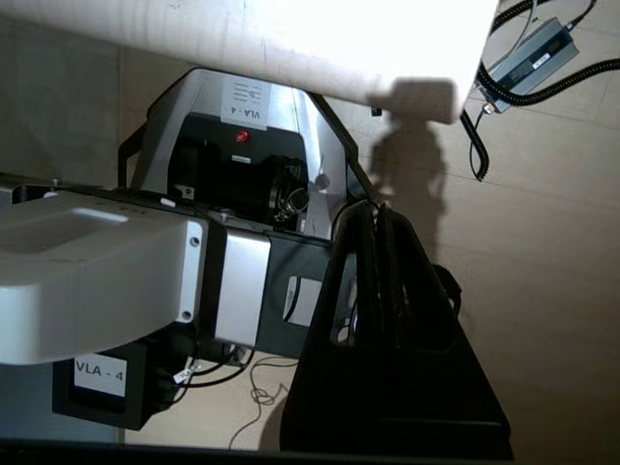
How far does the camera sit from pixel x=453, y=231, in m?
1.106 meters

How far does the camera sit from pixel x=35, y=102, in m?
1.201 meters

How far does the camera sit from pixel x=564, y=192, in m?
1.008 meters

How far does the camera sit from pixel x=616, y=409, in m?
1.177 meters

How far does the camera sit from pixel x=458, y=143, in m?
1.028 meters

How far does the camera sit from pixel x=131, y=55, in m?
1.101 meters

